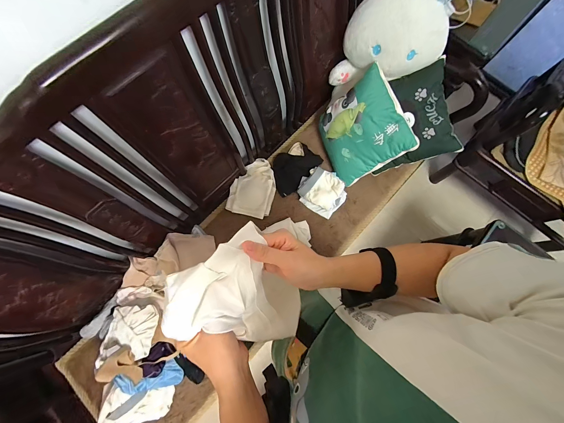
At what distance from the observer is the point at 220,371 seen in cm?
29.2

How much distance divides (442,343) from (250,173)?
0.921 metres

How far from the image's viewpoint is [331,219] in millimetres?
1000

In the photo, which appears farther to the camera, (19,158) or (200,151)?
(200,151)

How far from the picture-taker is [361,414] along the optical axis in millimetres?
229

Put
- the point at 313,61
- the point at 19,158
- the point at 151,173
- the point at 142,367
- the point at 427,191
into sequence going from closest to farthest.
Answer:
the point at 19,158 → the point at 151,173 → the point at 142,367 → the point at 313,61 → the point at 427,191

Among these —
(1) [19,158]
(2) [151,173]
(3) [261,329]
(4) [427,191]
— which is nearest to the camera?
(3) [261,329]

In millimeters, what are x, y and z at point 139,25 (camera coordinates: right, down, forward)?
(-270, -352, 465)

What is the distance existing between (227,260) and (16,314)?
2.498ft

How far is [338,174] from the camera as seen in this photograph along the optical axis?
1.033 m

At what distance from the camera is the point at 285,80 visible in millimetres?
850

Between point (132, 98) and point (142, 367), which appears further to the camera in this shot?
point (142, 367)

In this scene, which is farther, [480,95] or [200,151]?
[480,95]

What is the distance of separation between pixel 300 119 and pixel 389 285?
0.938 metres

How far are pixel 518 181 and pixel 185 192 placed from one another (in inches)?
56.32

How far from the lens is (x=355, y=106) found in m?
0.925

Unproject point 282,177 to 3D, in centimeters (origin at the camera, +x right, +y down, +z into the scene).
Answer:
(0.1, -14.5, 103.8)

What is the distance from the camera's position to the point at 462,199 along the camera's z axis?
4.782 feet

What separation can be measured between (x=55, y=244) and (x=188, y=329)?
0.583 m

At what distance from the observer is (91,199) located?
62.6cm

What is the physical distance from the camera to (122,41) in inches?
18.31

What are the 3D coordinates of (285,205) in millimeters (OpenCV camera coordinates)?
(16, -26, 1032)

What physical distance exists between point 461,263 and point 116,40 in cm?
67.0
